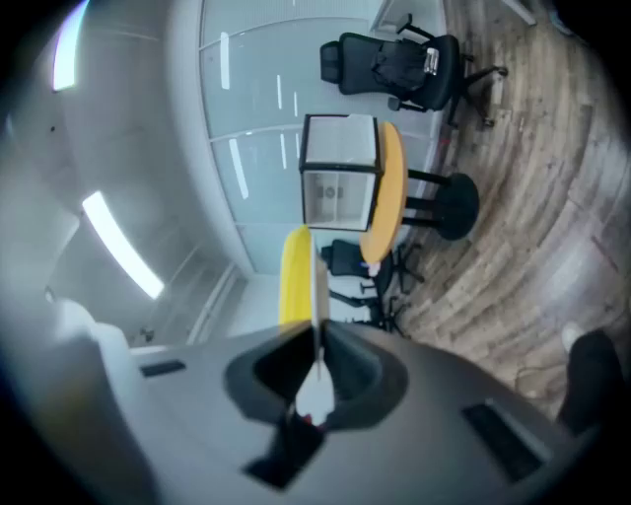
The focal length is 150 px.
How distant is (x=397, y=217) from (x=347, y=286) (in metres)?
1.95

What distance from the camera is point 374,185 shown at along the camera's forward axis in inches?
31.36

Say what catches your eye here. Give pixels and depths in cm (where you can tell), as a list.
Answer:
- plate [319,295]
- corn [294,276]: 13.7 cm

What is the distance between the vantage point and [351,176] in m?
0.94

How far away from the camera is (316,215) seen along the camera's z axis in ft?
3.64

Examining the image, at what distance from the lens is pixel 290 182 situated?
1469 mm

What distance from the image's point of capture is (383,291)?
1.45 meters

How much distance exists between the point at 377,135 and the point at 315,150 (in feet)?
1.17

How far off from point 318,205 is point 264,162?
0.81m

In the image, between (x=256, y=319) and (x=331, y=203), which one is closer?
(x=331, y=203)

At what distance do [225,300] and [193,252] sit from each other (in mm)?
993

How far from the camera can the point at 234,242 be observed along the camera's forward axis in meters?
2.11

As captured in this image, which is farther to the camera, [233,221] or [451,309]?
[233,221]

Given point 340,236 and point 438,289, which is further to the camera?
point 340,236

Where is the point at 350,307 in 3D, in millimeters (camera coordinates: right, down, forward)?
(522, 919, 2221)

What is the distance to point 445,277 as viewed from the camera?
98.7cm

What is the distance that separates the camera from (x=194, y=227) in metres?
2.00

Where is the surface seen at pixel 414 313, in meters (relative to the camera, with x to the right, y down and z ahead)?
(1.045, 0.691, 1.358)
